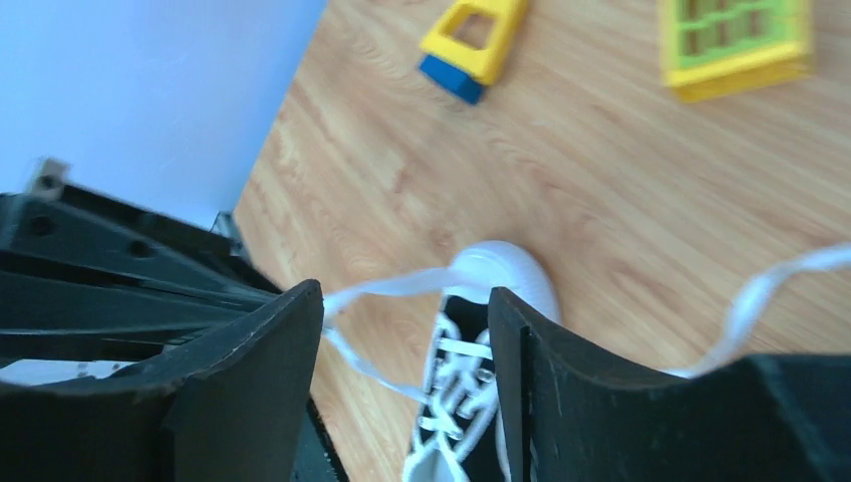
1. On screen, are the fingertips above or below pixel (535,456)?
Above
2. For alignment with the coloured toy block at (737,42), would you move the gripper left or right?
Right
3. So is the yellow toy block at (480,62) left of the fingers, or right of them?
Right
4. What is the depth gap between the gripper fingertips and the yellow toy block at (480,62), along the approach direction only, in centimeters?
27.3 cm
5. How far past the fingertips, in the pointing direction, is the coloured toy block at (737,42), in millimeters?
157 mm
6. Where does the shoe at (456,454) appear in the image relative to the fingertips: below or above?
Below
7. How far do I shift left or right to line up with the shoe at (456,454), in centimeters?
Right by 2.9 cm
